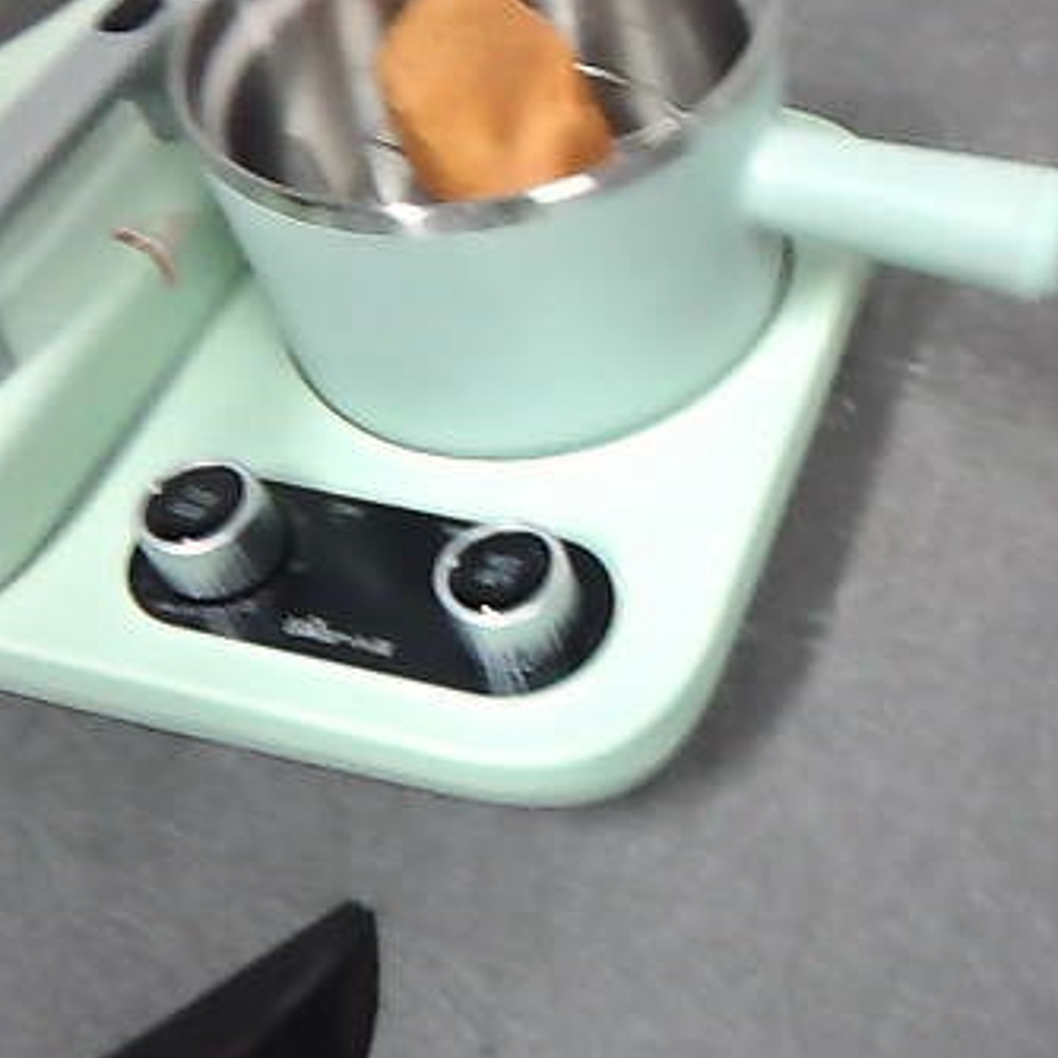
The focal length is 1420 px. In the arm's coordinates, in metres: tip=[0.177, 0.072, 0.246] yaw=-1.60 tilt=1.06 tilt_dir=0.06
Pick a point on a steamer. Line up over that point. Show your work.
Steamer: pixel (498, 232)
Spot straight below the gripper: below the picture
Error right in the picture: about -0.069 m
Error up in the picture: about 0.220 m
Picture right, in the arm's axes = (cos(yaw), sin(yaw)) = (cos(-1.60), sin(-1.60)) = (-0.029, -1.000)
Picture up, in the arm's axes = (-sin(yaw), cos(yaw)) = (1.000, -0.029)
Move = error right * picture right + error up * picture up = -0.069 * (-0.029, -1.000) + 0.220 * (1.000, -0.029) = (0.222, 0.063) m
Target = tip + move = (0.177, 0.072) + (0.222, 0.063) = (0.399, 0.135) m
Length of the move = sqrt(0.222^2 + 0.063^2) = 0.231 m
Lined up before the move (within 0.02 m)? 0.231 >= 0.02, so no
